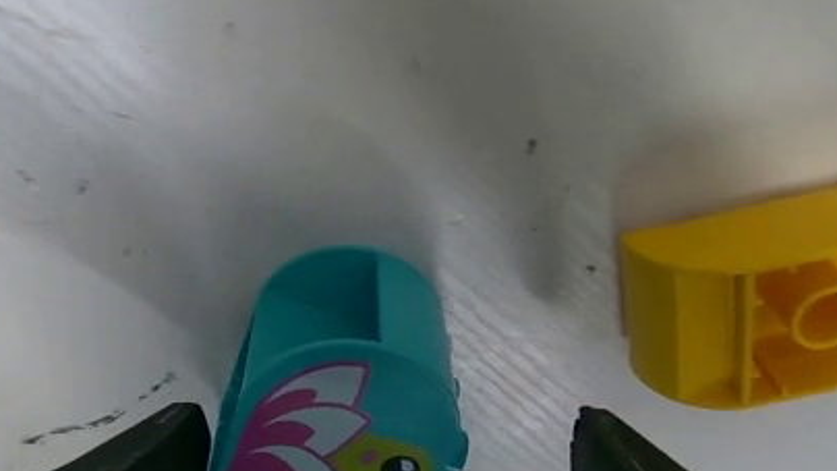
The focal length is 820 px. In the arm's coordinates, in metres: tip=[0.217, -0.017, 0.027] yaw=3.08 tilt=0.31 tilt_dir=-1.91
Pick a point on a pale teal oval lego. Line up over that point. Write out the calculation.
Pale teal oval lego: at (342, 308)
Going straight down, the gripper lands at: (370, 426)
Offset right in the picture ≈ -0.003 m
Offset up in the picture ≈ 0.023 m
Picture right, in the arm's axes = (cos(yaw), sin(yaw)) = (cos(3.08), sin(3.08)) = (-0.998, 0.062)
Picture up, in the arm's axes = (-sin(yaw), cos(yaw)) = (-0.062, -0.998)
Move = offset right * picture right + offset up * picture up = -0.003 * (-0.998, 0.062) + 0.023 * (-0.062, -0.998) = (0.002, -0.023) m
Goal = tip + move = (0.217, -0.017) + (0.002, -0.023) = (0.219, -0.040) m
Length of the move = sqrt(0.002^2 + (-0.023)^2) = 0.023 m
Already lined up (within 0.02 m)? 0.023 >= 0.02, so no
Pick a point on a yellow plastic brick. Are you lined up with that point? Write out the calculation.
Yellow plastic brick: at (833, 287)
Going straight down, the gripper lands at: (370, 426)
Offset right in the picture ≈ 0.078 m
Offset up in the picture ≈ 0.029 m
Picture right, in the arm's axes = (cos(yaw), sin(yaw)) = (cos(3.08), sin(3.08)) = (-0.998, 0.062)
Picture up, in the arm's axes = (-sin(yaw), cos(yaw)) = (-0.062, -0.998)
Move = offset right * picture right + offset up * picture up = 0.078 * (-0.998, 0.062) + 0.029 * (-0.062, -0.998) = (-0.080, -0.024) m
Goal = tip + move = (0.217, -0.017) + (-0.080, -0.024) = (0.137, -0.041) m
Length of the move = sqrt((-0.080)^2 + (-0.024)^2) = 0.084 m
Lined up (within 0.02 m)? 0.084 >= 0.02, so no
